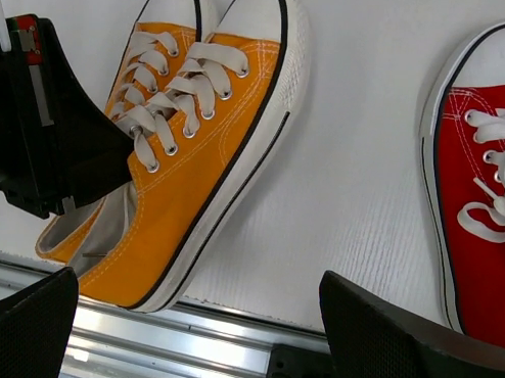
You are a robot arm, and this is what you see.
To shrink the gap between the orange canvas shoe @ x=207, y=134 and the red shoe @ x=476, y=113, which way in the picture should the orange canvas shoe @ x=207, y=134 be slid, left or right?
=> right
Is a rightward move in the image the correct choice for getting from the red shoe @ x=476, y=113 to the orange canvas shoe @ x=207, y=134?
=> no
